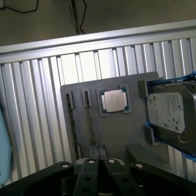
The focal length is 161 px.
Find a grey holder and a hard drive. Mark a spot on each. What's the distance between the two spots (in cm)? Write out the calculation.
Grey holder: at (126, 135), depth ≈ 33.7 cm
Hard drive: at (177, 116), depth ≈ 22.9 cm
Offset in the image plane ≈ 6.8 cm
Depth offset = 33.7 - 22.9 = 10.8 cm
Total distance = √(offset in the image plane² + depth offset²) = √(6.8² + 10.8²) = 12.8 cm
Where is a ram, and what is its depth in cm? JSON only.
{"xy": [73, 130], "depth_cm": 33.3}
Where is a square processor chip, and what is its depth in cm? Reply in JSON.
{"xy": [114, 101], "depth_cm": 32.1}
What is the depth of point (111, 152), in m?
0.336
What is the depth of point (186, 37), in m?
0.341
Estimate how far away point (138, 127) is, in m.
0.336
